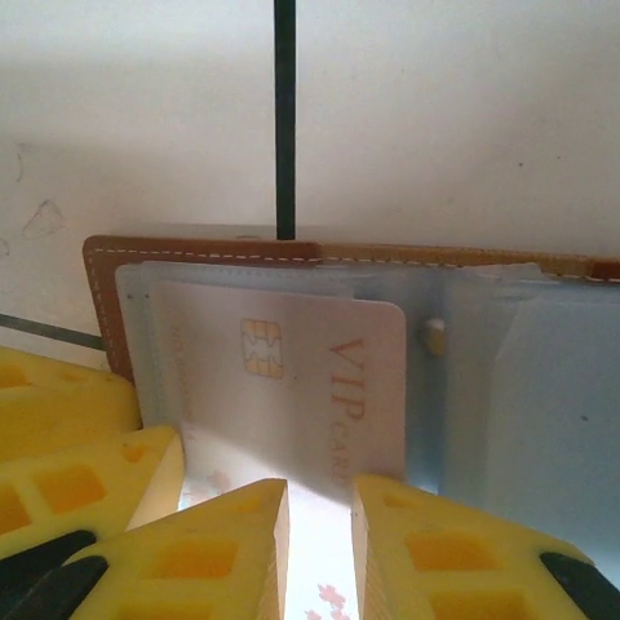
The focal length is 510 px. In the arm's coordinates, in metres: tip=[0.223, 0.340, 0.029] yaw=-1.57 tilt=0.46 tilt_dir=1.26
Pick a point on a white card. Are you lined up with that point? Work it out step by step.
White card: pixel (297, 389)
Spot straight below the gripper: (331, 485)
Error right in the picture: about -0.007 m
Error up in the picture: about 0.019 m
Picture right, in the arm's axes = (cos(yaw), sin(yaw)) = (cos(-1.57), sin(-1.57)) = (0.001, -1.000)
Picture up, in the arm's axes = (-sin(yaw), cos(yaw)) = (1.000, 0.001)
Move = error right * picture right + error up * picture up = -0.007 * (0.001, -1.000) + 0.019 * (1.000, 0.001) = (0.019, 0.007) m
Goal = tip + move = (0.223, 0.340) + (0.019, 0.007) = (0.242, 0.347) m
Length of the move = sqrt(0.019^2 + 0.007^2) = 0.02025 m
Lined up (within 0.02 m)? 0.02025 >= 0.02, so no
